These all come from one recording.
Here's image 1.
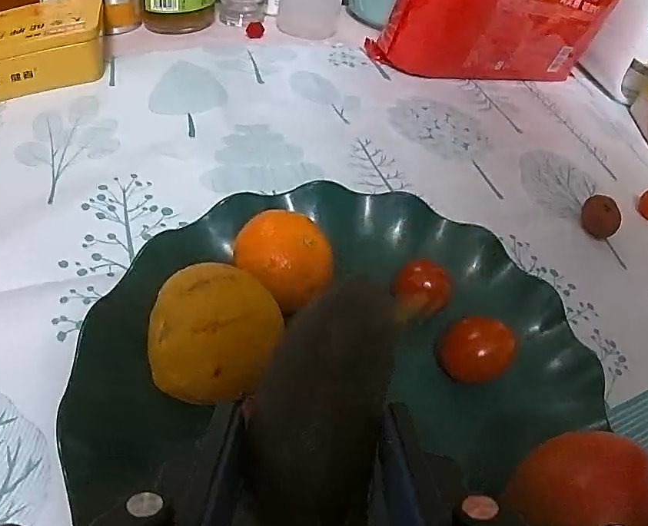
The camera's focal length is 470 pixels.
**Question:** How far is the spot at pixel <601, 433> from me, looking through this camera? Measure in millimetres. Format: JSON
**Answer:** {"value_mm": 136}

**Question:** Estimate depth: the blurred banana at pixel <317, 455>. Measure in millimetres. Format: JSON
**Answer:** {"value_mm": 99}

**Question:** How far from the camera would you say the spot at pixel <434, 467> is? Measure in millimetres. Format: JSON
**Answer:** {"value_mm": 88}

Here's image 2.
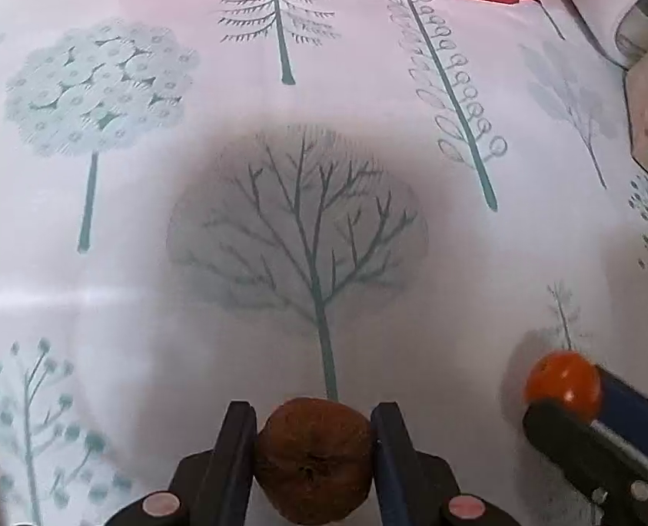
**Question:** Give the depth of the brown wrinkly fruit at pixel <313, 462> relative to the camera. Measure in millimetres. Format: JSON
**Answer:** {"value_mm": 100}

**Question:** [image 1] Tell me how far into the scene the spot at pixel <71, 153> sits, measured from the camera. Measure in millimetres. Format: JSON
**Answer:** {"value_mm": 274}

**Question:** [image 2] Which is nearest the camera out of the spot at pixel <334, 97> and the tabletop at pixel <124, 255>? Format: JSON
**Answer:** {"value": "tabletop at pixel <124, 255>"}

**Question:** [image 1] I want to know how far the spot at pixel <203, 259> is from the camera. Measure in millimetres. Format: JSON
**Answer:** {"value_mm": 214}

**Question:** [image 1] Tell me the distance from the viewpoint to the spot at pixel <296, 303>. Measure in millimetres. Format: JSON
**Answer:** {"value_mm": 198}

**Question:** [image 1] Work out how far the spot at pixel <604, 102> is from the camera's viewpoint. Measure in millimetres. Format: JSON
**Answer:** {"value_mm": 504}

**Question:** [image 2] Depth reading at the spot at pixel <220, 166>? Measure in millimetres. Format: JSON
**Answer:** {"value_mm": 176}

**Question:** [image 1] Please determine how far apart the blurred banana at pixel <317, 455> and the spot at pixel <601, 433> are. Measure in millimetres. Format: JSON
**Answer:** {"value_mm": 106}

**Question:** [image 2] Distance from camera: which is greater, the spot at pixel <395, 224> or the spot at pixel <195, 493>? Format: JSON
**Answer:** {"value": "spot at pixel <395, 224>"}

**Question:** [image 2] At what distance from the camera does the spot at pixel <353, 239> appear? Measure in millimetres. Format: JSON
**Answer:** {"value_mm": 177}

